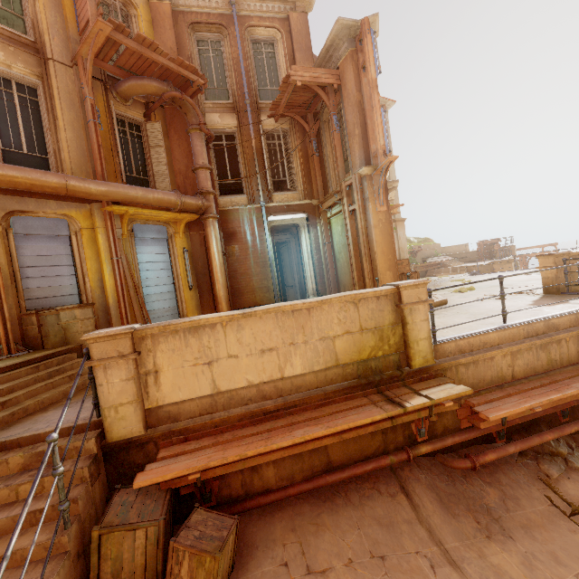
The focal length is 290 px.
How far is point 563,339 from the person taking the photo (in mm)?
5781

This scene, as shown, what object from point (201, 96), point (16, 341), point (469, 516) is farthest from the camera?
point (201, 96)

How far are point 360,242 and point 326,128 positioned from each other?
5500 mm

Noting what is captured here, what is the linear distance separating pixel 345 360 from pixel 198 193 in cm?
854

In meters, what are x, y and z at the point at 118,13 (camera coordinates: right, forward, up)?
(-5.80, 9.85, 9.41)

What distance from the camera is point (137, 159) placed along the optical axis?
10.4 meters

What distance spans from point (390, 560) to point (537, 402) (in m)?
3.36

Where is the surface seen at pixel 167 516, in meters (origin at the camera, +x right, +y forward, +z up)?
(-1.46, 3.48, -2.73)

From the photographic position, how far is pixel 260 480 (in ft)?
14.4

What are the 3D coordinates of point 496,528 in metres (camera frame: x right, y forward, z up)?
(2.92, 4.09, -3.38)

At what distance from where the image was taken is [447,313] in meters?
7.85

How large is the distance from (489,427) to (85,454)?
6380 millimetres

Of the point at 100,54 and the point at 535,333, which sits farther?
the point at 100,54

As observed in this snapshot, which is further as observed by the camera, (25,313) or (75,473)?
(25,313)

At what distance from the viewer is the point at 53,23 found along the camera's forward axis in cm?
826

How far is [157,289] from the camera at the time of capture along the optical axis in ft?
33.4

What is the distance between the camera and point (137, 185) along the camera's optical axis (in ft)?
33.8

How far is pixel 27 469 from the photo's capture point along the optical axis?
3.57m

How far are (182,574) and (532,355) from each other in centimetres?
659

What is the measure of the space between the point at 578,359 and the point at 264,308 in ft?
21.3

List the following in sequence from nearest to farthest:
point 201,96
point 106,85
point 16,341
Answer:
point 16,341, point 106,85, point 201,96

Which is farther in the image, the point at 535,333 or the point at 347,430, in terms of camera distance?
the point at 535,333

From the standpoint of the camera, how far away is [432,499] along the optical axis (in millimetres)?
4371
